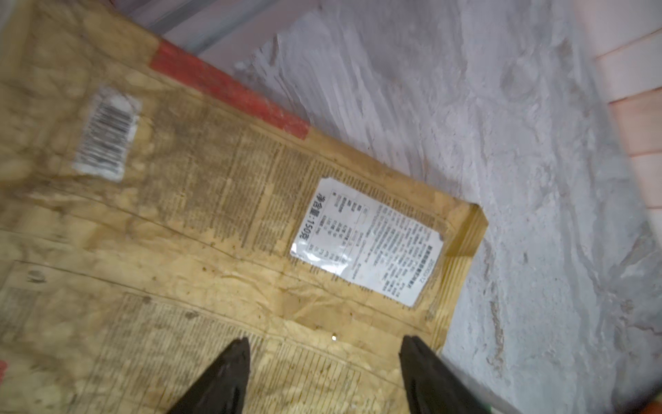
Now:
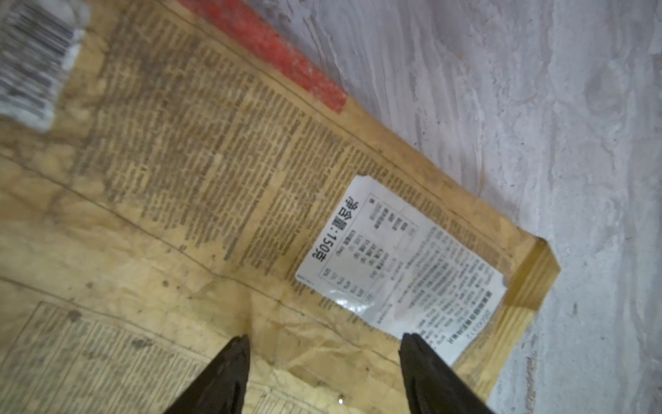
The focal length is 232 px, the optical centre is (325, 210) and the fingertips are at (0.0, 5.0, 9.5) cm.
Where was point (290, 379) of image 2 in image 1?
[297, 328]
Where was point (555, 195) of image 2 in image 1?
[490, 168]
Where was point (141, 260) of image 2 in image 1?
[187, 255]
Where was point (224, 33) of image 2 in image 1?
[223, 102]
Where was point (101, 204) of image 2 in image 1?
[157, 223]
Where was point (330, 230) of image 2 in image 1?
[309, 218]
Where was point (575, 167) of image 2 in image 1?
[504, 144]
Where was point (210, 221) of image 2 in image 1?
[229, 223]
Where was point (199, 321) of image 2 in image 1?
[229, 294]
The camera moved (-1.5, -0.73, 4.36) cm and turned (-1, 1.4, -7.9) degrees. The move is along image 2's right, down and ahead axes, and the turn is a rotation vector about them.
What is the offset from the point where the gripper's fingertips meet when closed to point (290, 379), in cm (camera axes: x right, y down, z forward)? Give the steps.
Match in image 1: (297, 328)
Lens distortion: small
With the camera's turn undone = (297, 328) rotated by (1, -1.4, 7.9) degrees = (276, 318)
Shift in y = 318 - 379 = -61 px
Pixels from centre = 318 - 210 = 108 px
Depth = (focal length * move down - pixels from centre * move ahead) / shift = (232 * (-0.73) - 108 * 4.36) / (-61) = (-169.36 - 470.88) / (-61) = -640.24 / (-61) = 10.5 cm
Right of the camera ≈ -1.6 cm
Down from the camera ≈ 7.1 cm
Offset = (right, down, depth) - fingertips = (-1.6, 7.1, 10.5) - (0.0, 5.0, 9.5) = (-1.6, 2.1, 1.0) cm
Between the fingers? no
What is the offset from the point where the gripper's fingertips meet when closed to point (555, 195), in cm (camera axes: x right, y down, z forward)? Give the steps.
Match in image 1: (490, 168)
Lens distortion: small
With the camera's turn undone = (490, 168) rotated by (1, -1.4, 7.9) degrees = (486, 187)
Shift in x = 486 - 555 = -69 px
Pixels from centre = 486 - 325 = 161 px
Depth = (focal length * move right - pixels from centre * move ahead) / shift = (232 * (-1.5) - 161 * 4.36) / (-69) = (-348 - 701.96) / (-69) = -1049.96 / (-69) = 15.2 cm
Right of the camera = (x - centre x) * depth / focal length = (555 - 325) * 15.2 / 232 = 15.1 cm
Down from the camera = (y - centre y) * depth / focal length = (195 - 210) * 15.2 / 232 = -1.0 cm
Offset = (right, down, depth) - fingertips = (15.1, -1.0, 15.2) - (0.0, 5.0, 9.5) = (15.1, -6.0, 5.7) cm
Between the fingers? no
